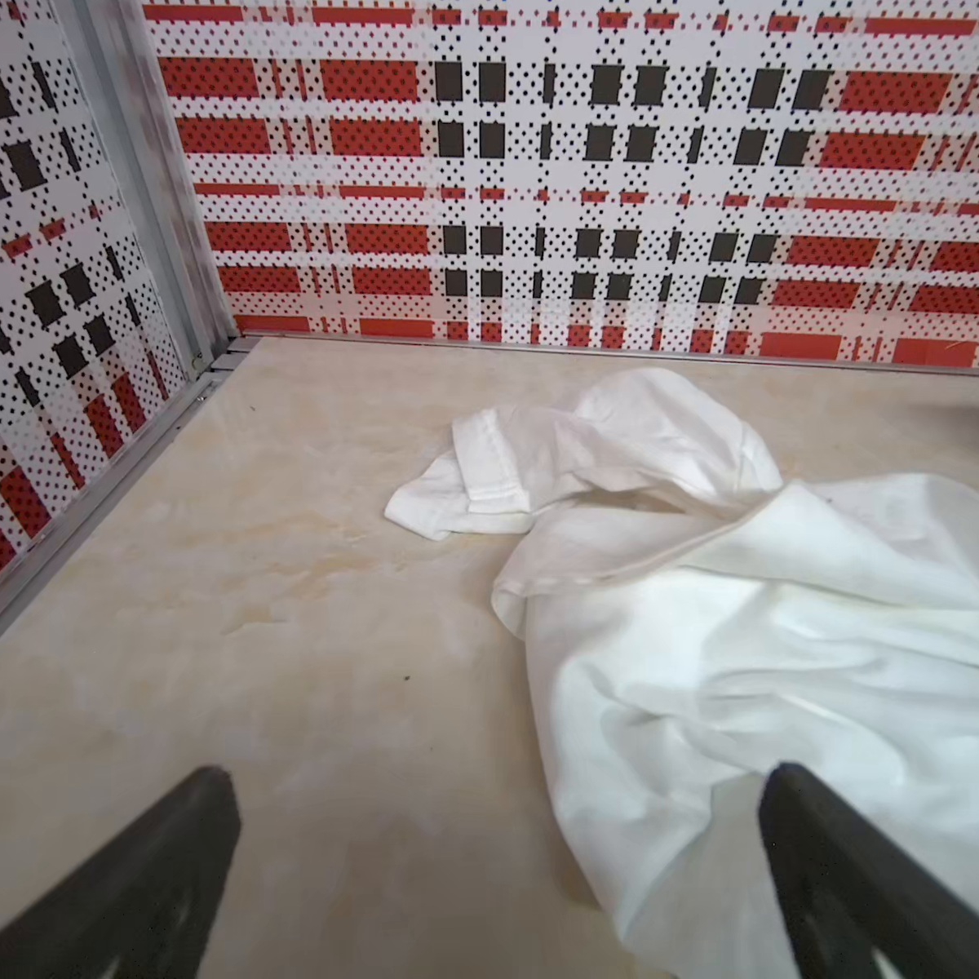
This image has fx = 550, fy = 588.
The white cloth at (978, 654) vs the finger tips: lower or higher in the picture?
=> higher
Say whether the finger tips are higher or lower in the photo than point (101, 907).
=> higher
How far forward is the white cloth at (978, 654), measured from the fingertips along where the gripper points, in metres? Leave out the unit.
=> 0.060
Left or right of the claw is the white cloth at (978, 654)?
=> right
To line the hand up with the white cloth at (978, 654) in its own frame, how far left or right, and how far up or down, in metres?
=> right: 0.144, down: 0.027
